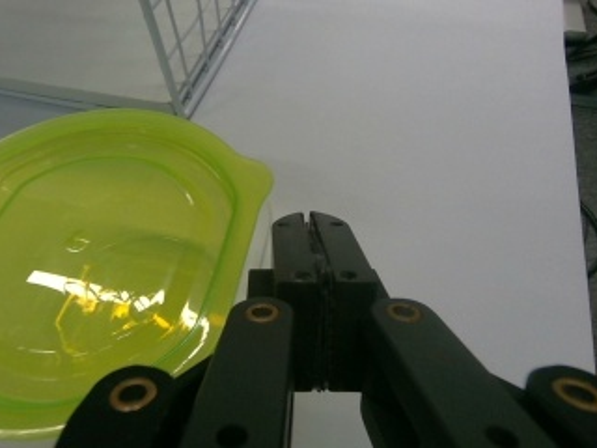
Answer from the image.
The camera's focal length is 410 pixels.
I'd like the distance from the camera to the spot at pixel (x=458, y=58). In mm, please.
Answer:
249
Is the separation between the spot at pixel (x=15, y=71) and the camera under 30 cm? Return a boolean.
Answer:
True
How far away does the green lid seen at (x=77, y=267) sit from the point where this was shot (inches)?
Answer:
6.4
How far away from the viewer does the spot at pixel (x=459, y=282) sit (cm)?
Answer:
17.5
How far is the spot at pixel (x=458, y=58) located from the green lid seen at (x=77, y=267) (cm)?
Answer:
23.8
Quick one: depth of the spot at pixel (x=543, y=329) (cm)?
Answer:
16.5
